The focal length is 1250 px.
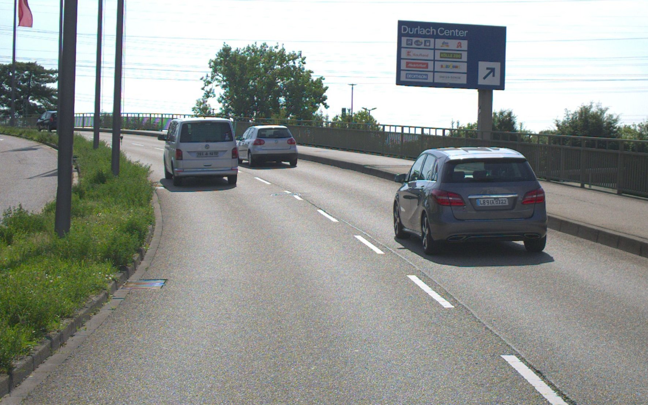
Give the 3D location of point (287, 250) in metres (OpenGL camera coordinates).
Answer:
(-0.57, -0.74, -19.38)

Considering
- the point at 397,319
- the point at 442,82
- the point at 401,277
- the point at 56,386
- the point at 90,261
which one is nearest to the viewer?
the point at 56,386

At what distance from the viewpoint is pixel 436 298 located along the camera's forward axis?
537 inches

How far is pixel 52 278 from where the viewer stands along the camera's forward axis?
11839mm

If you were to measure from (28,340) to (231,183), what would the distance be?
27988 mm

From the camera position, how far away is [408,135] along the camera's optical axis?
47830 mm

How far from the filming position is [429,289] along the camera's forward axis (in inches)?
571

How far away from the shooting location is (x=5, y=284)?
12.1 meters

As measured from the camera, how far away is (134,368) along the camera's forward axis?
9208 mm

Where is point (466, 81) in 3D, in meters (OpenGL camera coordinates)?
(4.46, 3.76, -39.21)

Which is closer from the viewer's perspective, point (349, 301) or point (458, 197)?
point (349, 301)

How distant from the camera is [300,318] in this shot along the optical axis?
12.1 metres

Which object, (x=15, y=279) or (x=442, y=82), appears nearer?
(x=15, y=279)

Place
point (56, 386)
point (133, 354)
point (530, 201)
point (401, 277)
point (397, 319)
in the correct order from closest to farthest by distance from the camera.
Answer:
point (56, 386), point (133, 354), point (397, 319), point (401, 277), point (530, 201)

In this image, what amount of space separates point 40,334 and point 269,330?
7.37 feet

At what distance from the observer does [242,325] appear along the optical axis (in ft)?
37.9

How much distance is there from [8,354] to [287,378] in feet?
6.37

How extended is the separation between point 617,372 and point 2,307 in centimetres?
492

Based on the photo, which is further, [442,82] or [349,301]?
[442,82]

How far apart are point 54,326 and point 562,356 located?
4129 millimetres

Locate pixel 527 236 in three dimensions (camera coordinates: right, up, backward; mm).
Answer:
(2766, -453, -17047)

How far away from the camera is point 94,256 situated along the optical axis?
1495 cm

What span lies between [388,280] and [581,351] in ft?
17.6
